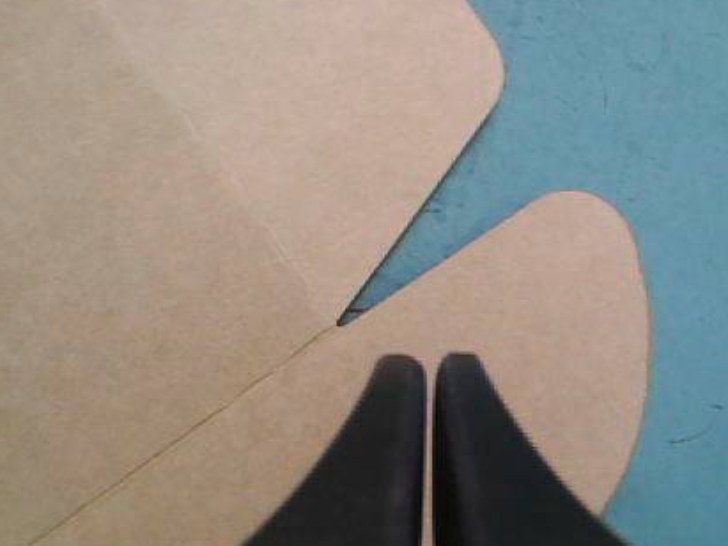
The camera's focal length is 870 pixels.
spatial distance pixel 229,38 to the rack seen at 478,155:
not in the image
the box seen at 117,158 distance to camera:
28.9 centimetres
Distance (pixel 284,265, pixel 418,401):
18.6 centimetres
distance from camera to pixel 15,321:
28.3 centimetres
